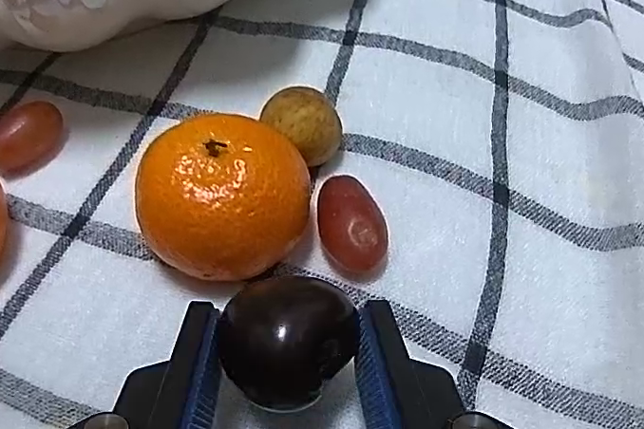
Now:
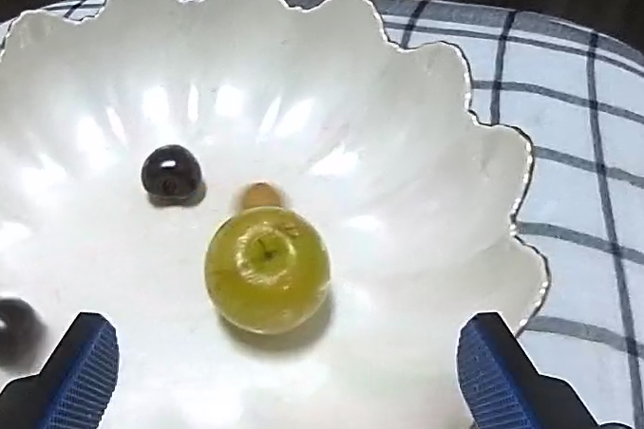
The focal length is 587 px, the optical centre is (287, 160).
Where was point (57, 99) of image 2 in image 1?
out of view
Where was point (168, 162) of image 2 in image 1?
out of view
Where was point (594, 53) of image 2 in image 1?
out of view
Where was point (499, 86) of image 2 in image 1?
out of view
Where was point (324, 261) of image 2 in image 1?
out of view
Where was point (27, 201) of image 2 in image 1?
out of view
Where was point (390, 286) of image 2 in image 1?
out of view
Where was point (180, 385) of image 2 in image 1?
out of view
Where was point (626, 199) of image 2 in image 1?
out of view
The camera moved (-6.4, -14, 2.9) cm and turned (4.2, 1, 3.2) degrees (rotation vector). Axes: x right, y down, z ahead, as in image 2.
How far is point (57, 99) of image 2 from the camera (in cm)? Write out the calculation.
In image 1: out of view, so can't triangulate
Estimated depth: about 30.1 cm
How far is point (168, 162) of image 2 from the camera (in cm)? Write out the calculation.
In image 1: out of view, so can't triangulate
Estimated depth: about 27.0 cm
